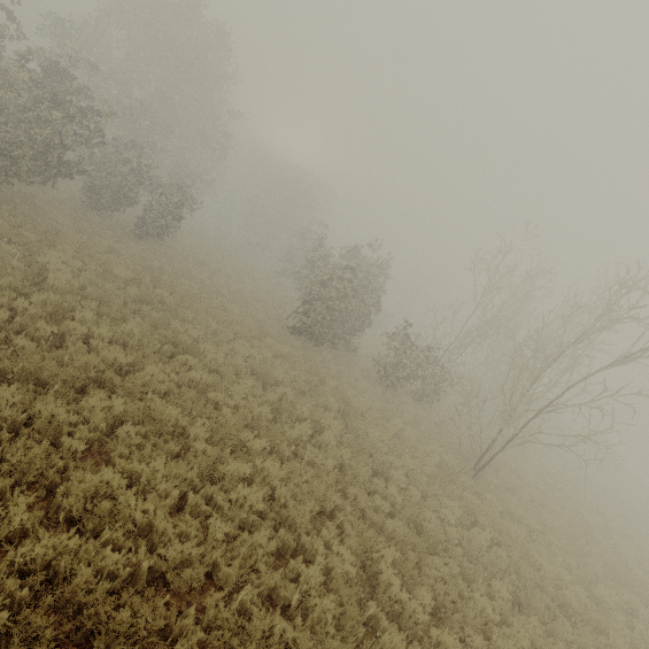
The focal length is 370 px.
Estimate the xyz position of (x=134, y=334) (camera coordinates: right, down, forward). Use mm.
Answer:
(-5172, 257, 10340)

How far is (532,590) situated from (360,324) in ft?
49.2

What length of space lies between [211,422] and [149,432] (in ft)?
4.52

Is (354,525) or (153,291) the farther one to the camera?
(153,291)

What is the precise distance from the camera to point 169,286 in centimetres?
1715

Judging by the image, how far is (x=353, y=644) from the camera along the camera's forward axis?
18.5ft

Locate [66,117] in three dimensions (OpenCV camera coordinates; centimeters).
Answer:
(-1057, -851, 1517)

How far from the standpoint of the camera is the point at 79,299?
433 inches

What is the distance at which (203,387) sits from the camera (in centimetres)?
977

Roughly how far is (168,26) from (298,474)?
30212 mm

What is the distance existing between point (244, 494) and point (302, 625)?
2.09 meters

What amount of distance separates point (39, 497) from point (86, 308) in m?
6.61

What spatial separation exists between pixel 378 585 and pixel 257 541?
2.94 m

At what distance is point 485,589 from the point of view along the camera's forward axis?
321 inches

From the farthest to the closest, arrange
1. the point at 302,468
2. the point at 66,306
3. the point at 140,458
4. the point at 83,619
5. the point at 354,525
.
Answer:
the point at 66,306 → the point at 302,468 → the point at 354,525 → the point at 140,458 → the point at 83,619

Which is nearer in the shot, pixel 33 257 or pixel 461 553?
pixel 461 553

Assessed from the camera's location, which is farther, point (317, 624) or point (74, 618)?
point (317, 624)

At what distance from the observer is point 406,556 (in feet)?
25.8

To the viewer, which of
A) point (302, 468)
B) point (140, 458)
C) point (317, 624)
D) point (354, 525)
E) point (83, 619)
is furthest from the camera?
point (302, 468)

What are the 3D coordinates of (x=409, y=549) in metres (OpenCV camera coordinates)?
(1.82, 4.75, 7.95)

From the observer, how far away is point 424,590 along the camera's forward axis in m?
7.19

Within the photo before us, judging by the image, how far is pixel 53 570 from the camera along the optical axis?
4472 millimetres

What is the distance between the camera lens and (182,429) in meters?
8.21
